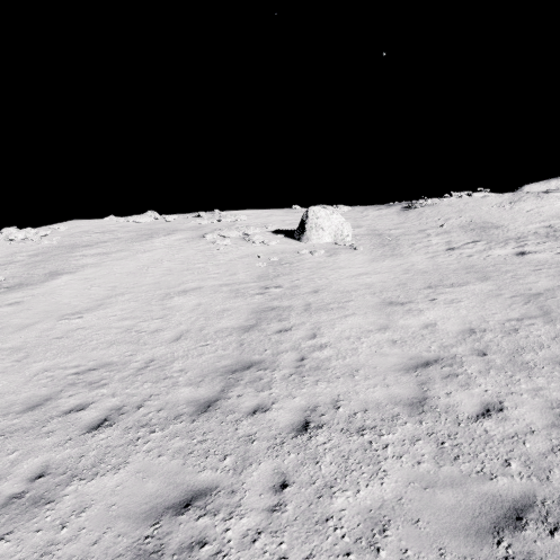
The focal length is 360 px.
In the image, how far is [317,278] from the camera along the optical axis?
52.0 ft

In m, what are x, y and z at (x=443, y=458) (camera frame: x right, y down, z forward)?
(2.39, 2.64, 5.20)

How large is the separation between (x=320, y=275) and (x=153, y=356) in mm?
8709

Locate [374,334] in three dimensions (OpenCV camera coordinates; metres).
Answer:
(2.61, 1.55, 10.07)

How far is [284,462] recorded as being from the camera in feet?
17.7

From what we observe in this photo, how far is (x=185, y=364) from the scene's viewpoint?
30.1 feet

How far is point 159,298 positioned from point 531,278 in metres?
14.0

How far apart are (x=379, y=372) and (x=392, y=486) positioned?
10.9 ft

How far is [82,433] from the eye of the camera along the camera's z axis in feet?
21.7

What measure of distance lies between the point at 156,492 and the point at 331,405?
11.3ft

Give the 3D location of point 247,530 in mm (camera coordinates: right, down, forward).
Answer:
(-417, 3164, 4259)

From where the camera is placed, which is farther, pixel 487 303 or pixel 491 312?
pixel 487 303

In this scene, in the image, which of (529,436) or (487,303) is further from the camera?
(487,303)

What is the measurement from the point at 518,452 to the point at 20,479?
7808 millimetres

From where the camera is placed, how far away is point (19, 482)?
545 cm

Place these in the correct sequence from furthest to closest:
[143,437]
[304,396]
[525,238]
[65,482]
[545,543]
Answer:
[525,238], [304,396], [143,437], [65,482], [545,543]

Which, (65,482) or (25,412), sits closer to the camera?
(65,482)

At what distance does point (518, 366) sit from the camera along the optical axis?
759 cm

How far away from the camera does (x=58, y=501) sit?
4963mm

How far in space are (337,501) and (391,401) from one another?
8.68 ft

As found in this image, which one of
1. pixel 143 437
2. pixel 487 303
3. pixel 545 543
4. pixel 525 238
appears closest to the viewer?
pixel 545 543

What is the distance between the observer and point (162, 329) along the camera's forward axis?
1160 cm

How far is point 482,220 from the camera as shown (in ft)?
90.4
